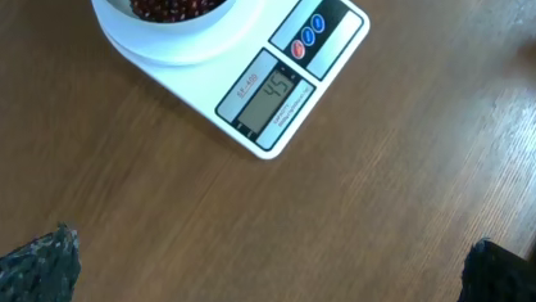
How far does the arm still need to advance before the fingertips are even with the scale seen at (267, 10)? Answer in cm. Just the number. 28.3
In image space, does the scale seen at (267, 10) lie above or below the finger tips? above
